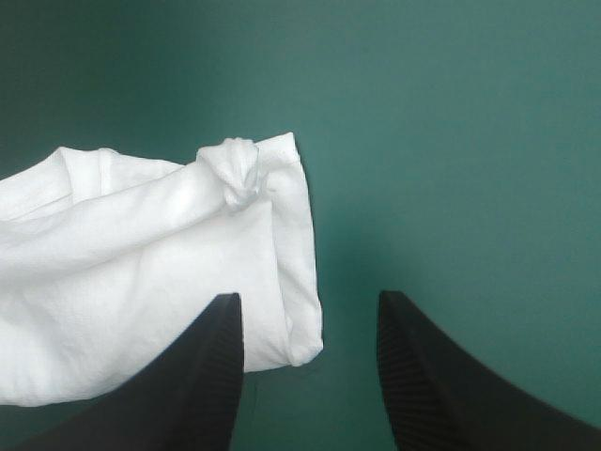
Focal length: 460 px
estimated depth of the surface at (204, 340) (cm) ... 9.3
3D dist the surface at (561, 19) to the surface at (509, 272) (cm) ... 14.6
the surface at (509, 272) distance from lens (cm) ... 26.0
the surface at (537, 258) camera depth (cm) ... 25.9
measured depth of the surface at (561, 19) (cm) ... 26.5
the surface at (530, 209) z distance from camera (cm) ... 26.1
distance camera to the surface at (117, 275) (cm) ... 28.2
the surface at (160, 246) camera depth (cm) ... 27.9
